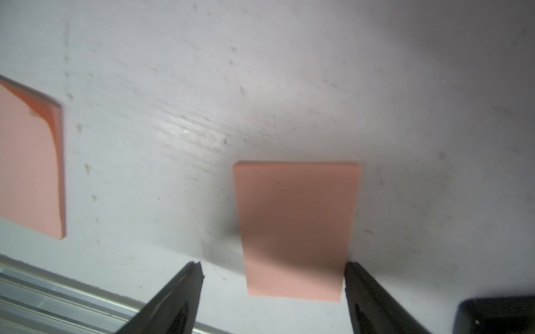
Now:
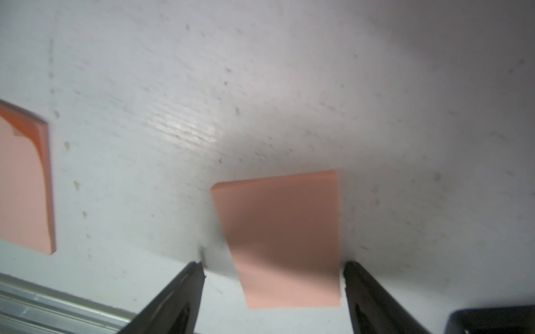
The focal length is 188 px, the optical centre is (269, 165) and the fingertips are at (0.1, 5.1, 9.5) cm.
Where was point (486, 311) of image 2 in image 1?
[496, 300]
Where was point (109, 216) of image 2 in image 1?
[117, 199]
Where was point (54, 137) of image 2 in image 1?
[67, 120]
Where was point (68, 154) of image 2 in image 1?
[80, 137]
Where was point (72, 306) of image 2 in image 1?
[80, 294]
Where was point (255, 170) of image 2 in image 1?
[260, 151]
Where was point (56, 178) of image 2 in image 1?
[68, 160]
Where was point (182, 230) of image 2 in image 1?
[188, 213]
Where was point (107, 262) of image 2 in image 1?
[114, 248]
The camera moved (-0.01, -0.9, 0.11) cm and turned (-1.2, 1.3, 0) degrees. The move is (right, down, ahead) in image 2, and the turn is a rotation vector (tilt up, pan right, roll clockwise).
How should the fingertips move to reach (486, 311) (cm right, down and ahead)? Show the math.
Same point in image 1: (496, 300)
Lens distortion: small
Corrected for the turn = (496, 300) rotated by (1.2, -1.3, 0) degrees = (483, 291)
Shift in y = 291 − 311 = -20 px
Pixels from centre = 291 − 165 = 126 px
Depth = (focal length × move down − pixels from centre × move ahead) ÷ shift = (188 × (-0.9) − 126 × 0.11) ÷ (-20) = (-169.2 − 13.86) ÷ (-20) = -183.06 ÷ (-20) = 9.2 cm
Right of the camera ≈ 10.7 cm
Down from the camera ≈ 6.7 cm
Offset = (right, down, depth) − fingertips = (10.7, 6.7, 9.2) − (0.1, 5.1, 9.5) = (10.6, 1.6, -0.3) cm
Would the fingertips close on that exact spot? no
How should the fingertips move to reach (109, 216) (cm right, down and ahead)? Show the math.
Same point in image 1: (117, 199)
Lens distortion: small
Corrected for the turn = (117, 199) rotated by (1.2, -1.3, 0) degrees = (110, 196)
Shift in y = 196 − 216 = -20 px
Pixels from centre = 196 − 165 = 31 px
Depth = (focal length × move down − pixels from centre × move ahead) ÷ shift = (188 × (-0.9) − 31 × 0.11) ÷ (-20) = (-169.2 − 3.41) ÷ (-20) = -172.61 ÷ (-20) = 8.6 cm
Right of the camera ≈ -7.4 cm
Down from the camera ≈ 2.2 cm
Offset = (right, down, depth) − fingertips = (-7.4, 2.2, 8.6) − (0.1, 5.1, 9.5) = (-7.5, -2.9, -0.9) cm
Would the fingertips close on that exact spot? no
